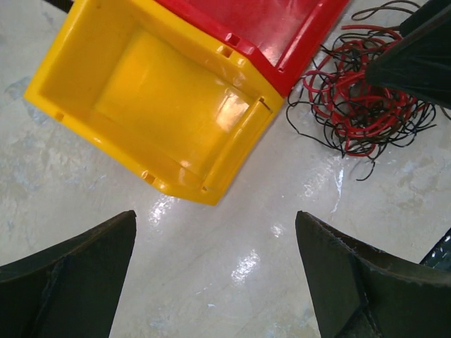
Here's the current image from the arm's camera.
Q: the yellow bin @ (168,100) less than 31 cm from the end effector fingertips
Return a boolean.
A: true
